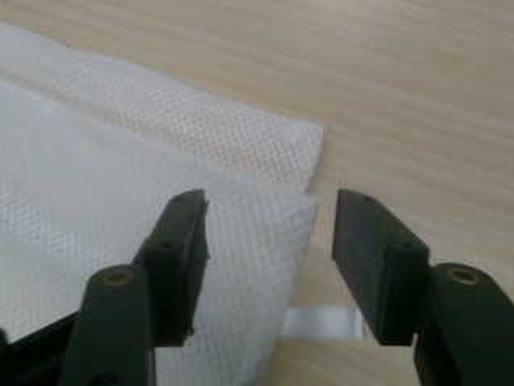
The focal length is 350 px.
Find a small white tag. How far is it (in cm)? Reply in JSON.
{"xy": [320, 322], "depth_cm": 17.2}
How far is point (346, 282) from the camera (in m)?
0.093
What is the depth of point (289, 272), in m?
0.168
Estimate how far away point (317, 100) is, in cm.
20.5
